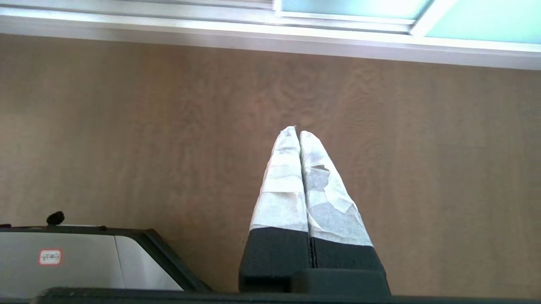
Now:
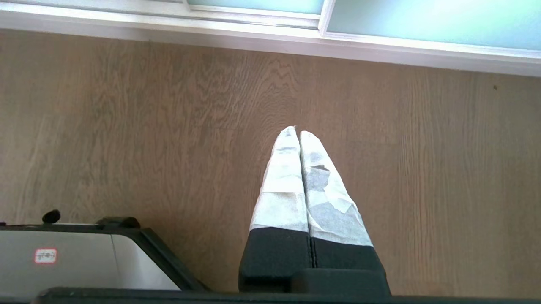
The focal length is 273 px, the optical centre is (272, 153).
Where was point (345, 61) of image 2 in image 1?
[429, 65]
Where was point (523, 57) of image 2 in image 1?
out of view
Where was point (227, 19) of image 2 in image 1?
[318, 26]
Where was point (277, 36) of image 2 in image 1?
[368, 41]
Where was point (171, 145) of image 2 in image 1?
[261, 152]
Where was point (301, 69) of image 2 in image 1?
[385, 73]
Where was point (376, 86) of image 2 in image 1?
[461, 89]
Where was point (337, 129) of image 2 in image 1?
[426, 133]
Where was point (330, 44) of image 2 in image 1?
[420, 49]
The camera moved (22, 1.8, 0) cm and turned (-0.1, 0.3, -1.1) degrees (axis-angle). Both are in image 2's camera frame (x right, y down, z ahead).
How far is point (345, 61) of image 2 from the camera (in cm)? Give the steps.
In image 1: (429, 65)
Lens distortion: small
With the camera's turn undone = (429, 65) rotated by (0.1, -0.3, 1.1) degrees = (429, 68)
Shift in x = 429 - 345 = 84 px
Pixels from centre = 429 - 272 = 157 px
Depth = (focal length * move right - pixels from centre * move ahead) / shift = (273 * 22 - 157 * 0) / 84 = (6006 - 0) / 84 = 6006 / 84 = 71.5 cm
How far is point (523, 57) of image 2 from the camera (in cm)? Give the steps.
In image 1: out of view, so can't triangulate
Estimated depth ~ 64.8 cm
